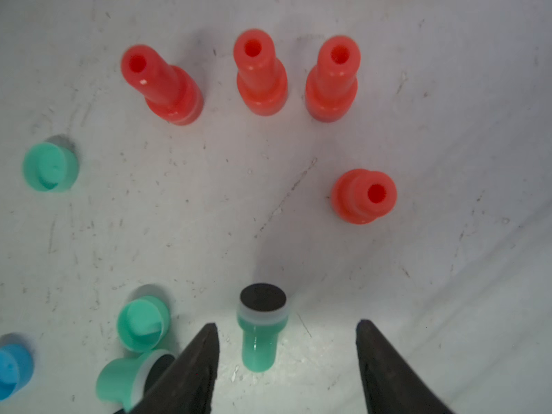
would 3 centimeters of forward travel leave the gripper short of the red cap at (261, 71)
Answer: yep
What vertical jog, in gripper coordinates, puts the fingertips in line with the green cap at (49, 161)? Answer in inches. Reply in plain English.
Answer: The gripper's vertical error to the green cap at (49, 161), expressed in its own frame, is 1.8 inches up.
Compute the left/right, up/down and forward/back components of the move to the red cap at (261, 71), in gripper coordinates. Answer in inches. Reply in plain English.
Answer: Using the gripper's own axes, the move from the fingertips to the red cap at (261, 71) is 0.5 inches to the left, 3.5 inches up and 1.9 inches forward.
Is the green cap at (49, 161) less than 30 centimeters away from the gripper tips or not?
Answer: yep
